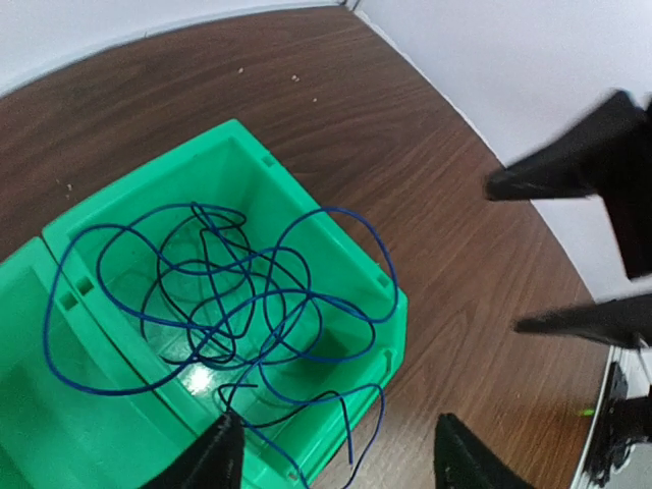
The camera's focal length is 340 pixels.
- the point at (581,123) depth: 10.8cm.
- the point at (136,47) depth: 26.1cm.
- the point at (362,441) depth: 21.6cm.
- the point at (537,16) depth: 33.5cm.
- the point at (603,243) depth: 44.0cm.
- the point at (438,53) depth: 46.6cm.
